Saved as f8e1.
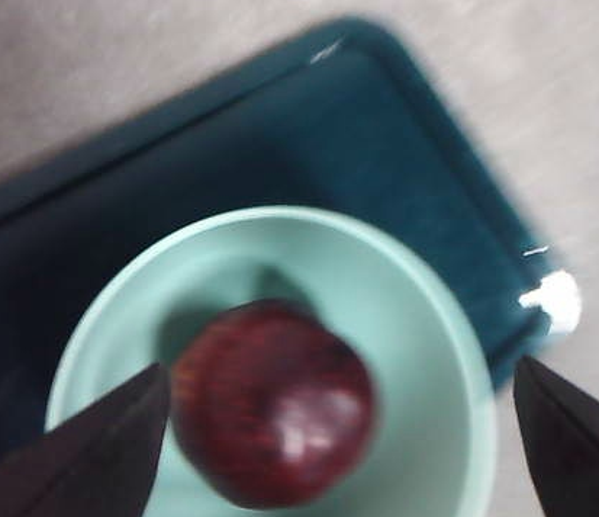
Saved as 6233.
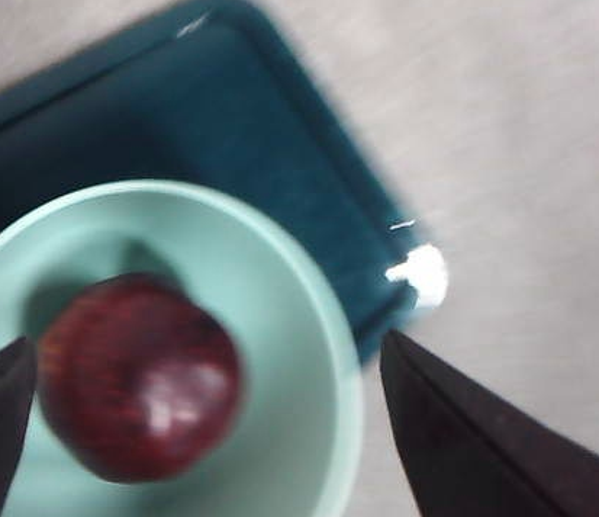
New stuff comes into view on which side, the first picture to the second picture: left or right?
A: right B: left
A
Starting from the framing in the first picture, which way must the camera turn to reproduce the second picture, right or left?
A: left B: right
B
